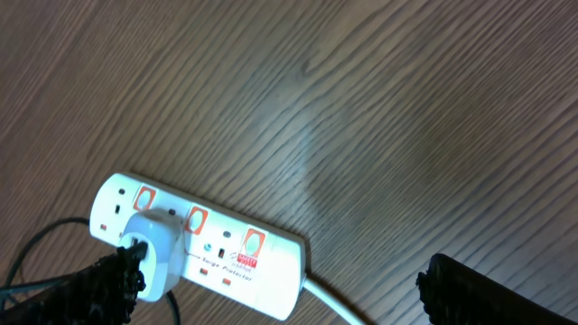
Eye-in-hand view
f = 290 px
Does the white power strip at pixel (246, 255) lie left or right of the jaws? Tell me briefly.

That's left.

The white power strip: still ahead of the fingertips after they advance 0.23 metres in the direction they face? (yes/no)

No

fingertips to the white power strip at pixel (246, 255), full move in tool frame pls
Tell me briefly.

Move 0.034 metres left, 0.100 metres down and 0.114 metres forward.

